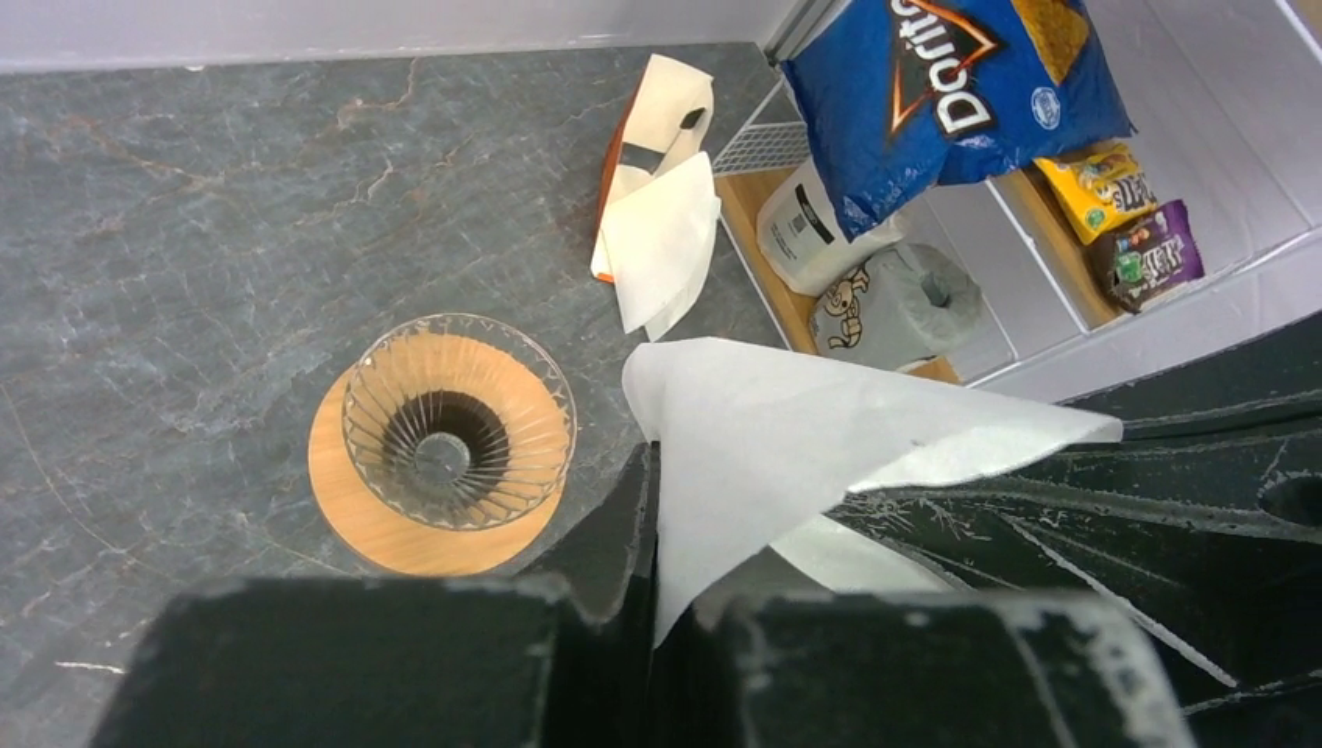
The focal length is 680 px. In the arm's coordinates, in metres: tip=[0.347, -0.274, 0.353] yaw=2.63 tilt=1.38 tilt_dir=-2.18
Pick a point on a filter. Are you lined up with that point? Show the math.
Filter: pixel (778, 435)
Where the gripper would land if lowered vertically: (663, 459)
Gap right in the picture ≈ 0.001 m
Gap up in the picture ≈ -0.010 m, ignoring height (the point only appears above the landing spot because of the viewpoint)
Picture right, in the arm's axes = (cos(yaw), sin(yaw)) = (cos(2.63), sin(2.63)) = (-0.872, 0.490)
Picture up, in the arm's axes = (-sin(yaw), cos(yaw)) = (-0.490, -0.872)
Move = gap right × picture right + gap up × picture up = 0.001 × (-0.872, 0.490) + (-0.010) × (-0.490, -0.872) = (0.004, 0.009) m
New position = tip + move = (0.347, -0.274) + (0.004, 0.009) = (0.351, -0.265) m
Distance to move = √(0.004² + 0.009²) = 0.010 m
Lined up (within 0.02 m)? 0.010 < 0.02, so yes
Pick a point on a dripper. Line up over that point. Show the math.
Dripper: pixel (452, 427)
Where the gripper would land if lowered vertically: (663, 459)
Gap right in the picture ≈ -0.025 m
Gap up in the picture ≈ 0.078 m
Picture right, in the arm's axes = (cos(yaw), sin(yaw)) = (cos(2.63), sin(2.63)) = (-0.872, 0.490)
Picture up, in the arm's axes = (-sin(yaw), cos(yaw)) = (-0.490, -0.872)
Move = gap right × picture right + gap up × picture up = -0.025 × (-0.872, 0.490) + 0.078 × (-0.490, -0.872) = (-0.016, -0.080) m
New position = tip + move = (0.347, -0.274) + (-0.016, -0.080) = (0.331, -0.354) m
Distance to move = √((-0.016)² + (-0.080)²) = 0.082 m
Lined up before the move (within 0.02 m)? 0.082 ≥ 0.02, so no
